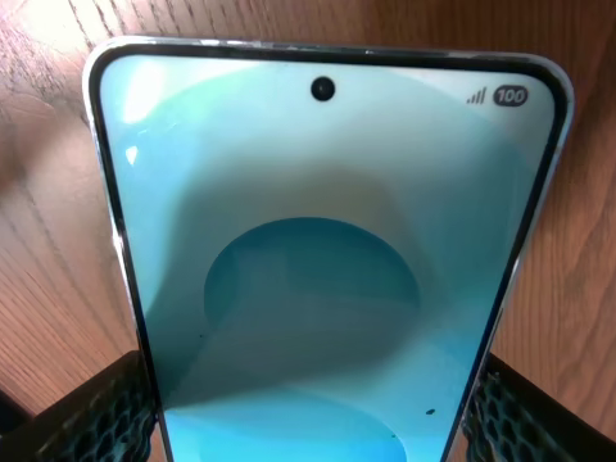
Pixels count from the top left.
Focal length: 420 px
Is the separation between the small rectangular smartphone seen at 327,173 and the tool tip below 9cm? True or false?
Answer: true
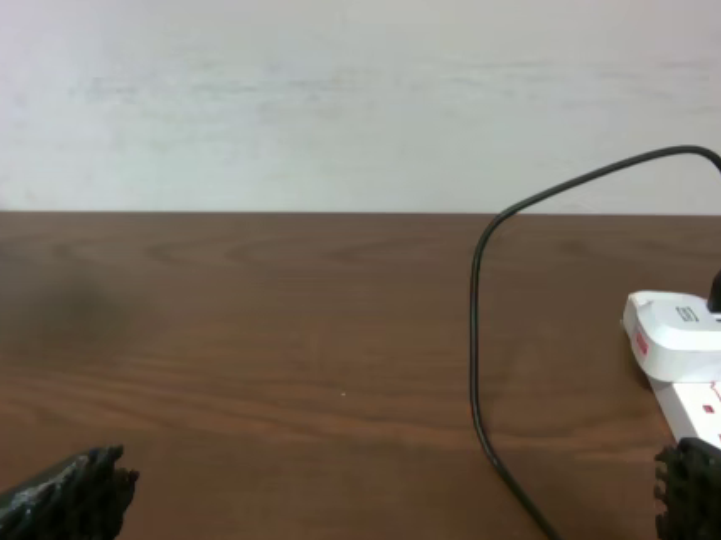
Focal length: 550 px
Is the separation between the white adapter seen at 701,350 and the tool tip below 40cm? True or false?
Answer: true
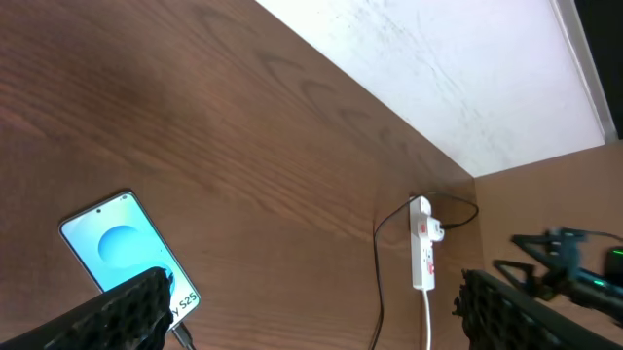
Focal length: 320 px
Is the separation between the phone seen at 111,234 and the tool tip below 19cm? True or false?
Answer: false
